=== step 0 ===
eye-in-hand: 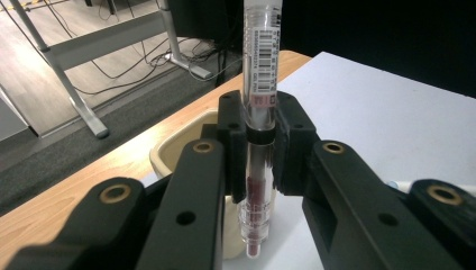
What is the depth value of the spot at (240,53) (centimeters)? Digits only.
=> 189.1
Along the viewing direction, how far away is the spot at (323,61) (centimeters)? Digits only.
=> 48.5
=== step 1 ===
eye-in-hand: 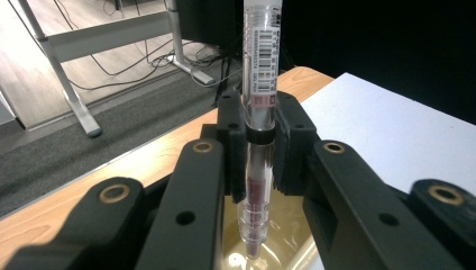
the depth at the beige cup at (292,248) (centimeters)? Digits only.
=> 22.4
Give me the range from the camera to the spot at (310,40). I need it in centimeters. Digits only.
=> 128.4
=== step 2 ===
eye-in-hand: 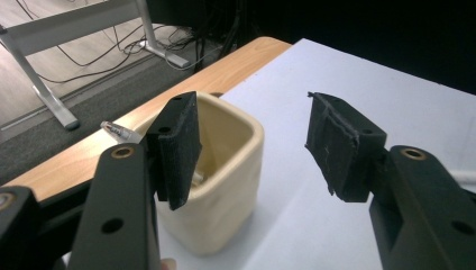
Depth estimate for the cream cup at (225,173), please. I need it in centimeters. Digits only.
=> 14.5
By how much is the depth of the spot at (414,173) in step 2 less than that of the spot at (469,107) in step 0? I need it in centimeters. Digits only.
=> 29.8
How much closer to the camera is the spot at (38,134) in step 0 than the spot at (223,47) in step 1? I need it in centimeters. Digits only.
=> 48.0
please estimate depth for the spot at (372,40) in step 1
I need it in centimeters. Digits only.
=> 102.2
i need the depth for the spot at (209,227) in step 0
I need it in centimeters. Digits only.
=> 5.1
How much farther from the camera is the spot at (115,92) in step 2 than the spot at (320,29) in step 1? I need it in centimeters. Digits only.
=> 22.4
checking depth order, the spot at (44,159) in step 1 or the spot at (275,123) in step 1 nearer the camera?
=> spot at (275,123) in step 1
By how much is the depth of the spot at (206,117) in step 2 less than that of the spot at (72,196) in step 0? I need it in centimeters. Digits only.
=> 10.5
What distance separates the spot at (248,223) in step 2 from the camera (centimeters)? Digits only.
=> 23.5
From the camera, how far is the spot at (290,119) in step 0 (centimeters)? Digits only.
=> 8.9
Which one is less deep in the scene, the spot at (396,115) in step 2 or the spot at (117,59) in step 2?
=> spot at (396,115) in step 2
